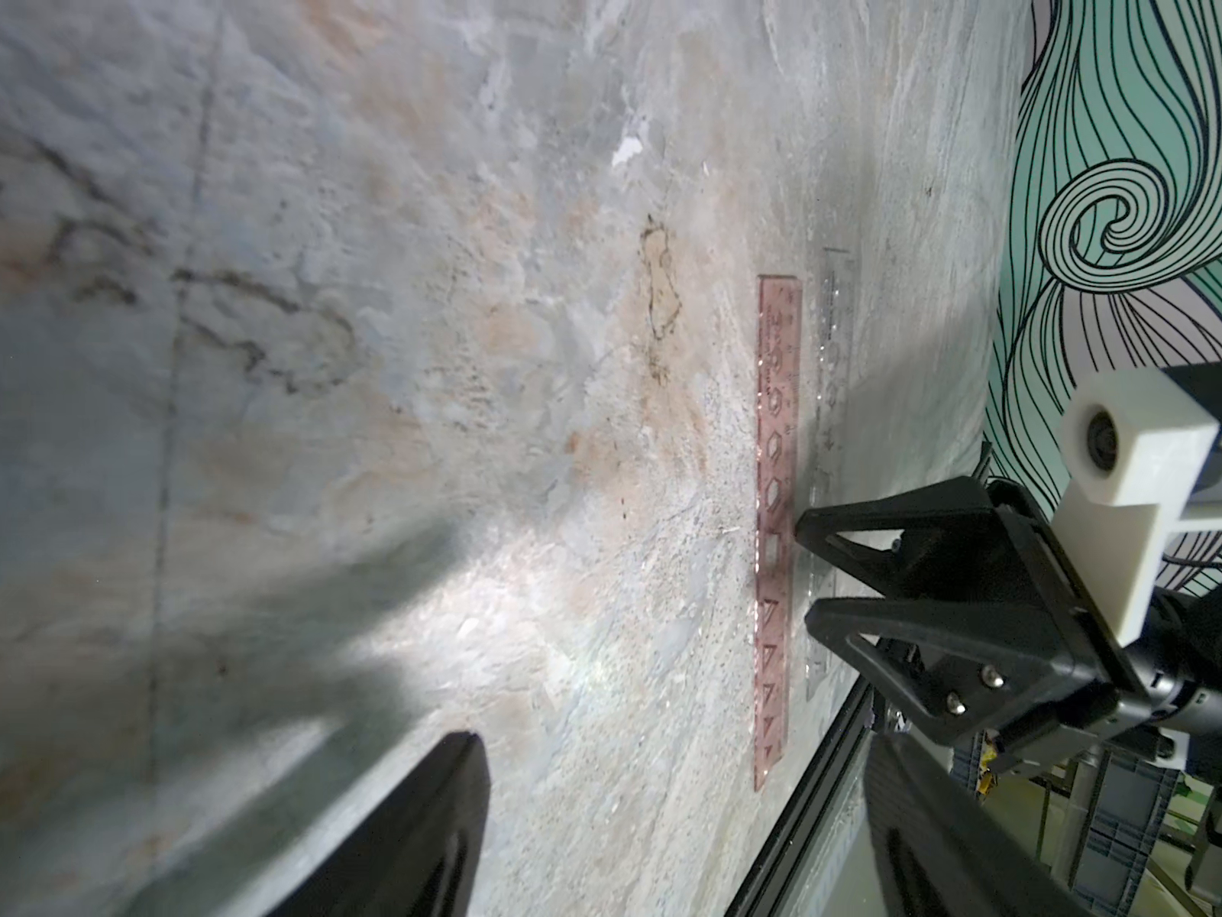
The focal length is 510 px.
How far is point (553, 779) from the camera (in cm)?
13.6
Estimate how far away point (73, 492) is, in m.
0.064
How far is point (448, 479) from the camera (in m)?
0.101
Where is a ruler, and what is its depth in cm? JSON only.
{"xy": [780, 291], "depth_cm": 19.0}
